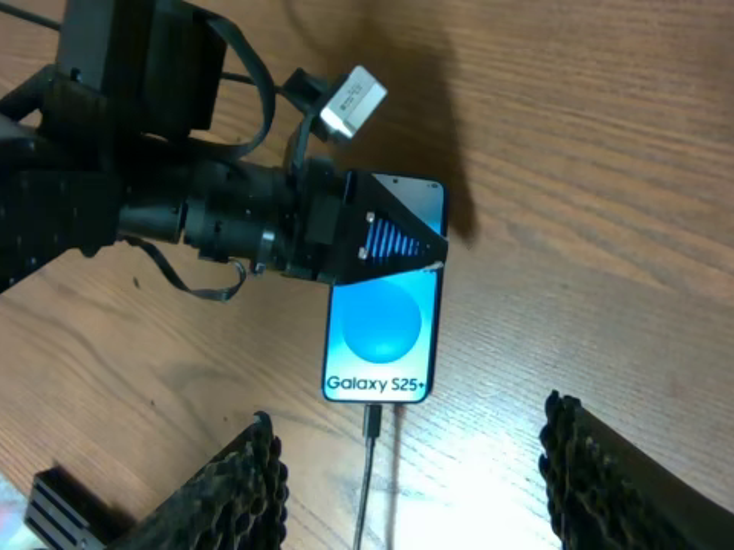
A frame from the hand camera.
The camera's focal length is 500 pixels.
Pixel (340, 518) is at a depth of 385 mm.
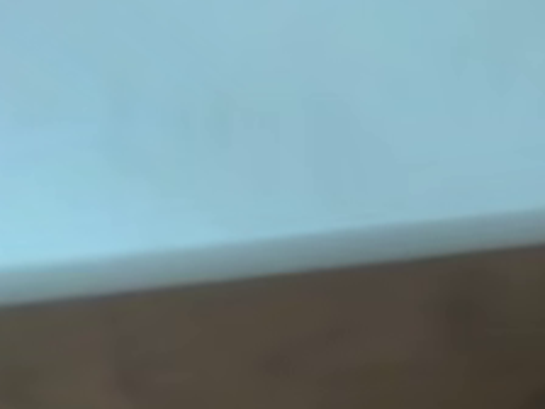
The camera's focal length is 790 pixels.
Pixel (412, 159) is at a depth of 592 mm.
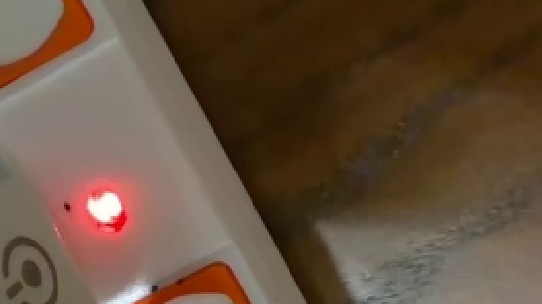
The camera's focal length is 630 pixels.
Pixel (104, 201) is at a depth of 92 mm.
